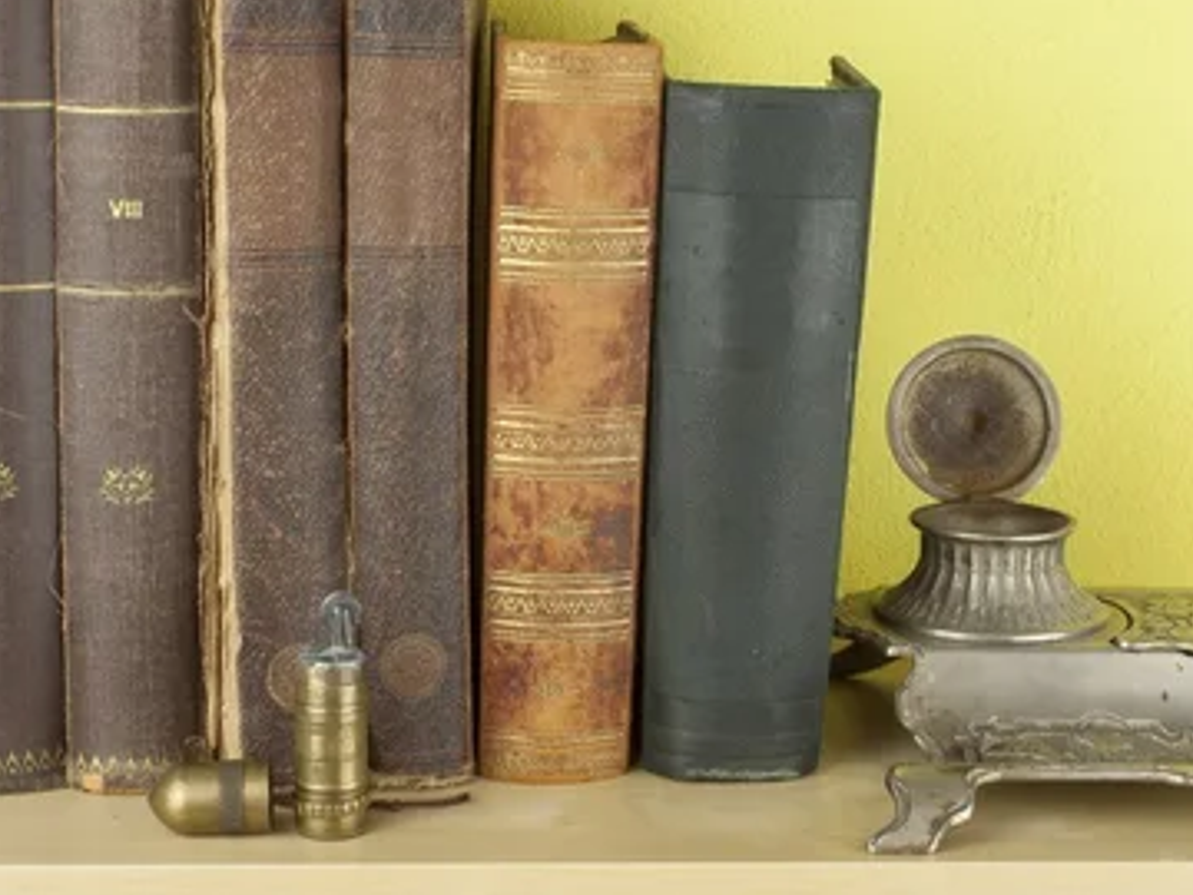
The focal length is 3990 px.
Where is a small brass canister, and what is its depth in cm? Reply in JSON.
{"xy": [333, 730], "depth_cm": 102.8}
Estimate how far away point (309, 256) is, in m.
1.04
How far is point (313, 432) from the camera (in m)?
1.05
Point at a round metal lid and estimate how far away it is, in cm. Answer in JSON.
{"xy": [972, 419], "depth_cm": 112.0}
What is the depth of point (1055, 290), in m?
1.21
